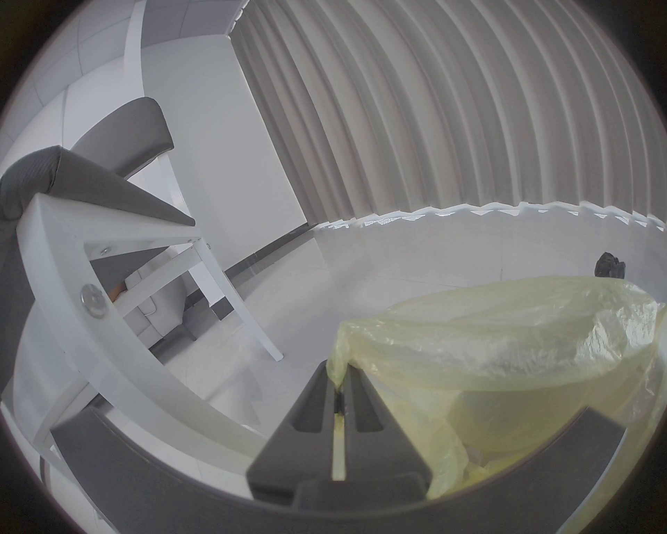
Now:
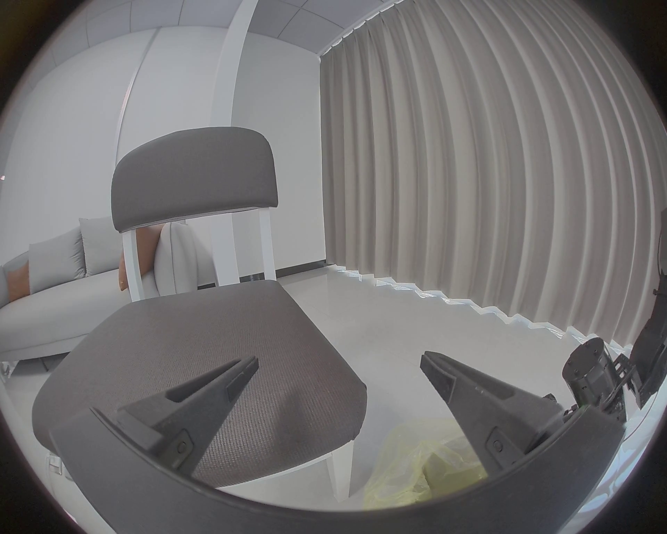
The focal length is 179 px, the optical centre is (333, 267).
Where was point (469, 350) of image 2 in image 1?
[481, 251]
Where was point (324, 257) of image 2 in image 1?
[304, 220]
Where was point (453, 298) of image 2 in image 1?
[446, 208]
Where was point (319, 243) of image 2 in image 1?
[294, 210]
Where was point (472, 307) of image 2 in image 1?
[469, 210]
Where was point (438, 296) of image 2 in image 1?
[429, 212]
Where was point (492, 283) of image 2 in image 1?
[482, 178]
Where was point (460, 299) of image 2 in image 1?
[453, 206]
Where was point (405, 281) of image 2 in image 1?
[389, 211]
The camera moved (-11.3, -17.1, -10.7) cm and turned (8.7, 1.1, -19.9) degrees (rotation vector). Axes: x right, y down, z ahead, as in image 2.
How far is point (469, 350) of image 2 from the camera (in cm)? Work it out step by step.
Match in image 1: (481, 251)
Lens distortion: too large to triangulate
Estimated depth ≈ 65.6 cm
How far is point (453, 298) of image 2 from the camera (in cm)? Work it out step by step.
Match in image 1: (446, 208)
Lens distortion: too large to triangulate
Estimated depth ≈ 111.8 cm
